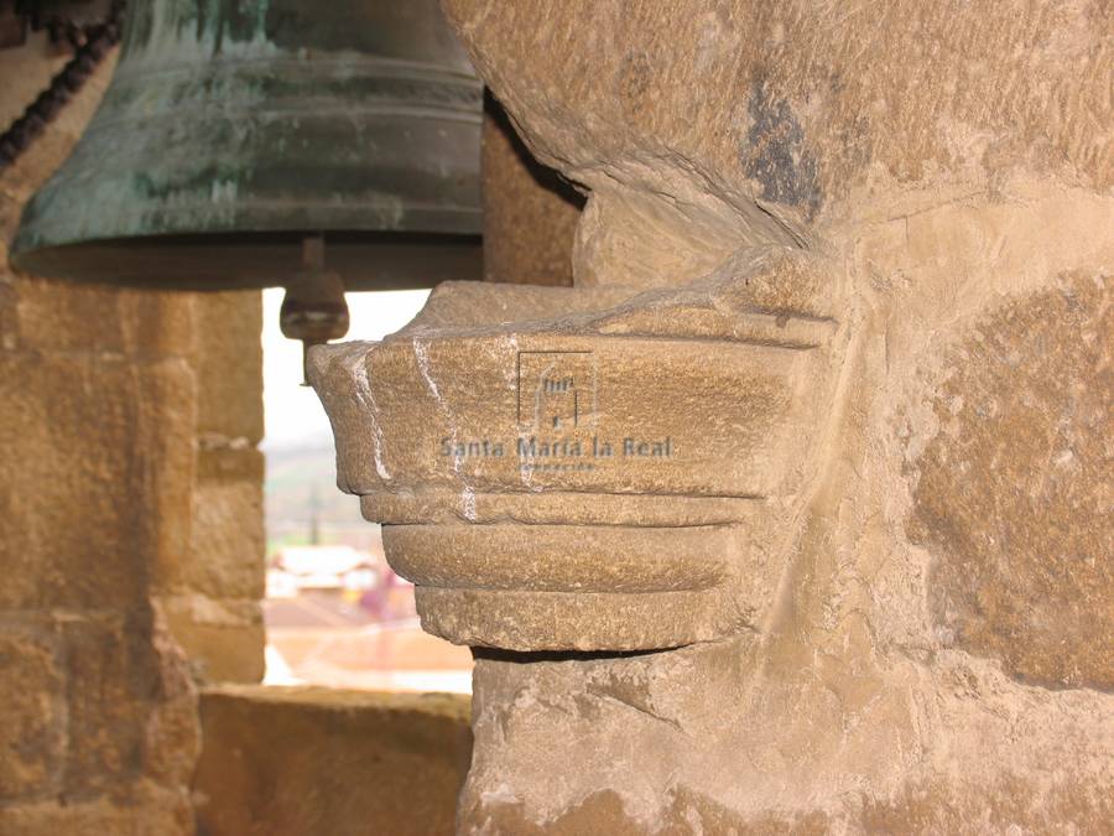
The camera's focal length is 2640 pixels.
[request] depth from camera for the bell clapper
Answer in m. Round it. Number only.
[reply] 4.2
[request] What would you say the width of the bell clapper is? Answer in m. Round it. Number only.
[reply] 0.1
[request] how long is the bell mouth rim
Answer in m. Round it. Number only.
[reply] 0.8
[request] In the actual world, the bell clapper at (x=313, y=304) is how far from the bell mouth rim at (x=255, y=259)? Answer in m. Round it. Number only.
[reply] 0.3
